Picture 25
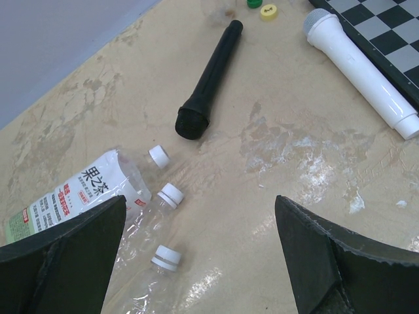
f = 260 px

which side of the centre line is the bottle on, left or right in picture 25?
Left.
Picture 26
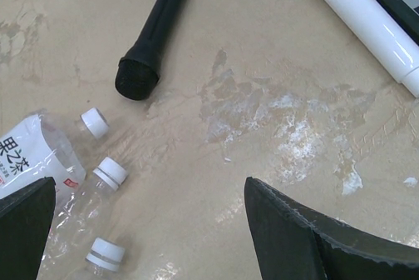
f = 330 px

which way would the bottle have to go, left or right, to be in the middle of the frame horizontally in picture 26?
Right.
